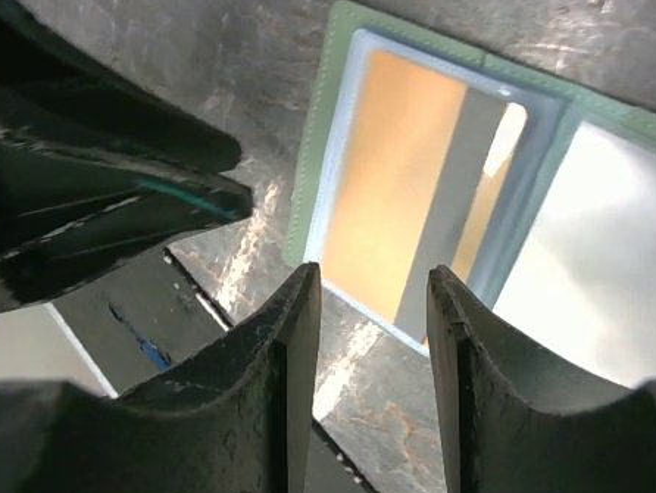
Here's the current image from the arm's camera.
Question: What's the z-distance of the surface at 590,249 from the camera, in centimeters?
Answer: 15.4

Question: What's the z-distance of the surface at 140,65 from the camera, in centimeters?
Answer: 27.5

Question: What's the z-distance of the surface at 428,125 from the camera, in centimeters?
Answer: 17.2

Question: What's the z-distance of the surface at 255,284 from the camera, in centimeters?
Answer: 26.2

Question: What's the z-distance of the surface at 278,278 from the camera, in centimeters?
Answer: 25.1

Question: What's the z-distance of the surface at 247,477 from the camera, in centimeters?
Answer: 6.7

